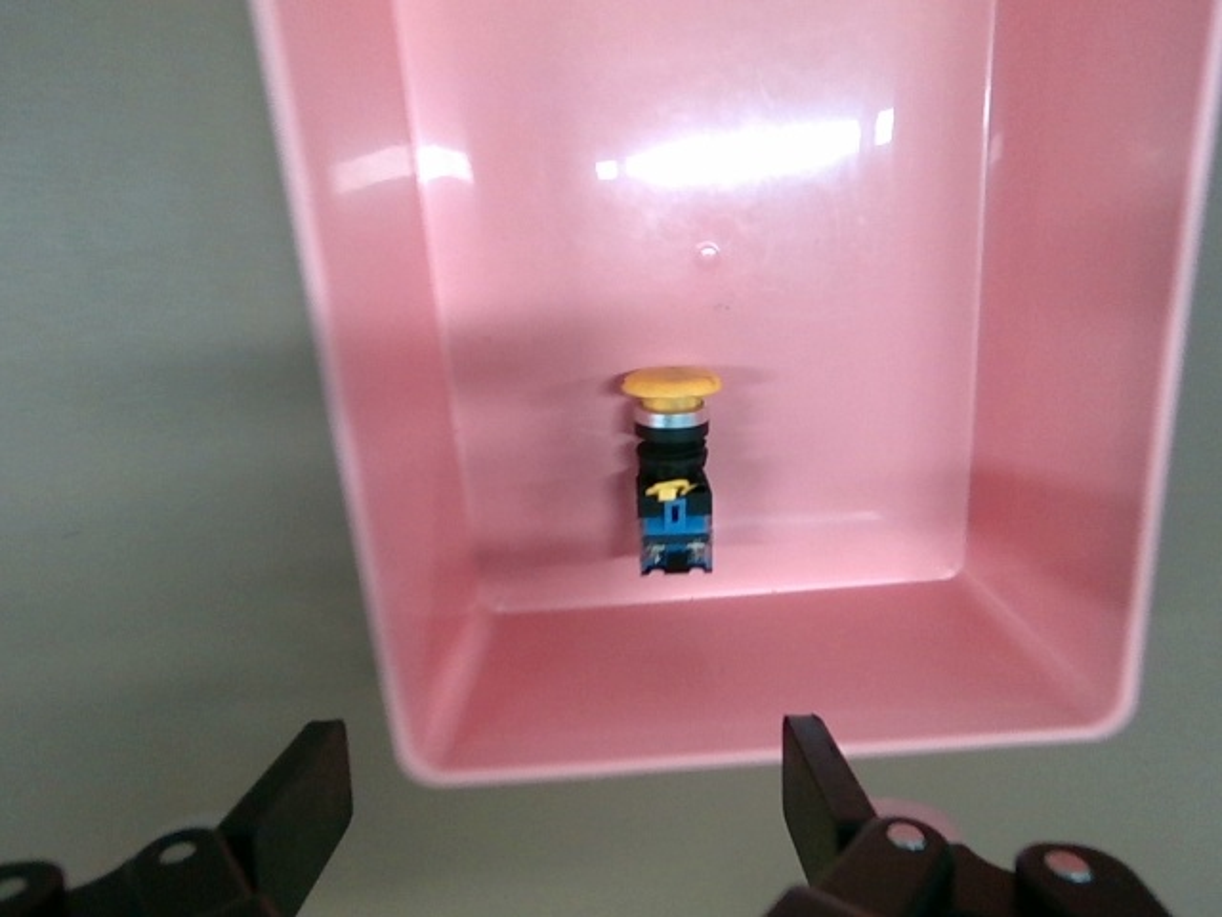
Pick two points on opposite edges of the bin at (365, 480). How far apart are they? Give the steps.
Physical size: about 24.1 cm
Opposite edges: (329, 391), (1175, 391)
Apparent size = 1175 - 329 = 846 px
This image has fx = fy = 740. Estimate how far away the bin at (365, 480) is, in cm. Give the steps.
Distance = focal length * physical size / apparent size = 740 * 24.1 / 846 = 21.1 cm
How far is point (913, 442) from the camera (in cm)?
31.5
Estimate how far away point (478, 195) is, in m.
0.286
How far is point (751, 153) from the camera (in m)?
0.281
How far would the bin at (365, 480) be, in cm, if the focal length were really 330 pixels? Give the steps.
Distance = focal length * physical size / apparent size = 330 * 24.1 / 846 = 9.4 cm
